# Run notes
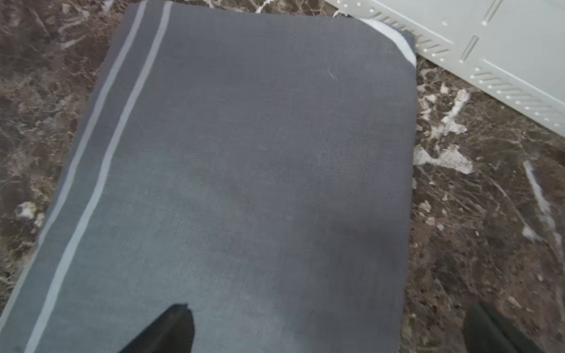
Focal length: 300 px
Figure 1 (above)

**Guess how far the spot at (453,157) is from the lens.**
Maybe 183 mm.

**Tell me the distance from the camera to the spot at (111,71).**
The spot at (111,71) sits about 233 mm away.

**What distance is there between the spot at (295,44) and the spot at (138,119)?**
They're about 119 mm apart.

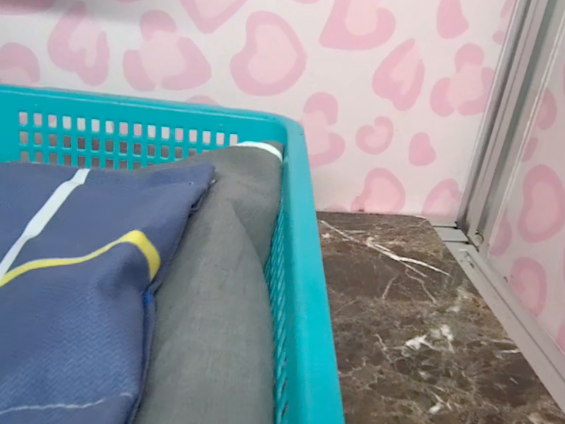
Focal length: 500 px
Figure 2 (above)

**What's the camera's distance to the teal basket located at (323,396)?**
It's about 157 mm away.

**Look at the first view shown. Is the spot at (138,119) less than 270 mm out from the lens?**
Yes.

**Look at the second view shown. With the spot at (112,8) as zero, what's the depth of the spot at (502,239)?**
The gap is 86 mm.

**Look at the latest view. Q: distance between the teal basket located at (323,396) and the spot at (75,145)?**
Approximately 305 mm.

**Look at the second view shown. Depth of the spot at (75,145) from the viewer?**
Estimated at 388 mm.

